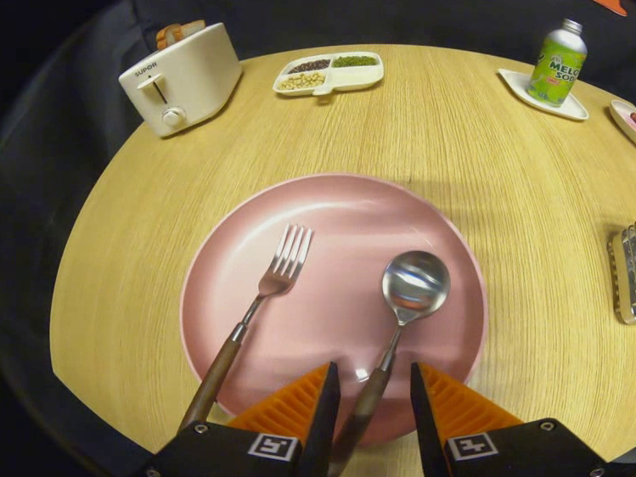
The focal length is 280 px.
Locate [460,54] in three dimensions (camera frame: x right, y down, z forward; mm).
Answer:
(251, -437, 384)

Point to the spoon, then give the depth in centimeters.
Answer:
(403, 305), 16.3 centimeters

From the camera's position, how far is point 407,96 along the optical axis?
1.023 feet

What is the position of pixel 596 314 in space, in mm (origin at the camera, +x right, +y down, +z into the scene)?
(221, 68, 131)

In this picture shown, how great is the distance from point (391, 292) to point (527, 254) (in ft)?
0.406

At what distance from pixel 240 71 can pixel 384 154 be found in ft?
1.306

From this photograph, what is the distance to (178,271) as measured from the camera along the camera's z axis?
24.2 centimetres

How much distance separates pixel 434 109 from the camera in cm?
28.7

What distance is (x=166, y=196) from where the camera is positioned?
0.301 m

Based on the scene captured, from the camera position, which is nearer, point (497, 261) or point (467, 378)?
point (467, 378)

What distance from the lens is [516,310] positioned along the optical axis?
0.518 feet

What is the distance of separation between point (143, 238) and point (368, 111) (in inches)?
12.37

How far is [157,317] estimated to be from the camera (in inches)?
8.78

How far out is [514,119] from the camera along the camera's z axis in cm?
25.9

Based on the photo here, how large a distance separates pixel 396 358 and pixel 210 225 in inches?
8.39

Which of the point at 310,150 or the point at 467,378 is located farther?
the point at 310,150

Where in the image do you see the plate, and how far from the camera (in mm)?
(336,211), 223 mm

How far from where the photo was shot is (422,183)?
9.18 inches

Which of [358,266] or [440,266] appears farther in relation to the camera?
[358,266]
